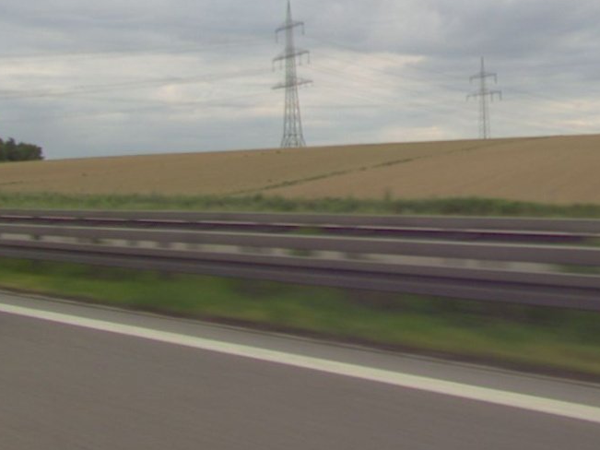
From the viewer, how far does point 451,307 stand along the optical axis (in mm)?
9636

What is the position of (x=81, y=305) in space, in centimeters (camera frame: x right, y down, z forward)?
(-284, 102, 1296)

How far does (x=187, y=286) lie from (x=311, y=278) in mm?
2478

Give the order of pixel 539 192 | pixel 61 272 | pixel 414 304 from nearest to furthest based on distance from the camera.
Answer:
pixel 414 304 < pixel 61 272 < pixel 539 192

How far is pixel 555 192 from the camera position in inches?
2358

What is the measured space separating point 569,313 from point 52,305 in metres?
7.59

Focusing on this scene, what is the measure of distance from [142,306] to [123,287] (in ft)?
6.25

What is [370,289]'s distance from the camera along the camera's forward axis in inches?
388

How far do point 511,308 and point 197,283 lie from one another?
5.14 metres

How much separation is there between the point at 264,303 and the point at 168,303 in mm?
1383

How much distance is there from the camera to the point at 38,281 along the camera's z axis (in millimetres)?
15263

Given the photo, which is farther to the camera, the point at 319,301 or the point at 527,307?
the point at 319,301

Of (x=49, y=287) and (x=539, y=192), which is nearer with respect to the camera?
(x=49, y=287)

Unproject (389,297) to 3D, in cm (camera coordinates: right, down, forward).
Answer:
(103, 79, 1039)

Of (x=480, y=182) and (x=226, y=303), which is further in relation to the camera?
(x=480, y=182)

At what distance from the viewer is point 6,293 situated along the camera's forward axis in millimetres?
14722

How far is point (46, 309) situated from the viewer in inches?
496

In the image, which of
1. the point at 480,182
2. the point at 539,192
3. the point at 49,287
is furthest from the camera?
the point at 480,182

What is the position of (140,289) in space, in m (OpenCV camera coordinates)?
(-2.13, 0.84, 13.18)

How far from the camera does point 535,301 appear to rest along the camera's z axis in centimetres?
825

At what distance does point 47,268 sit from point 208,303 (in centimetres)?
584

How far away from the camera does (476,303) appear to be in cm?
955

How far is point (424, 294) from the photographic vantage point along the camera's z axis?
9.24m
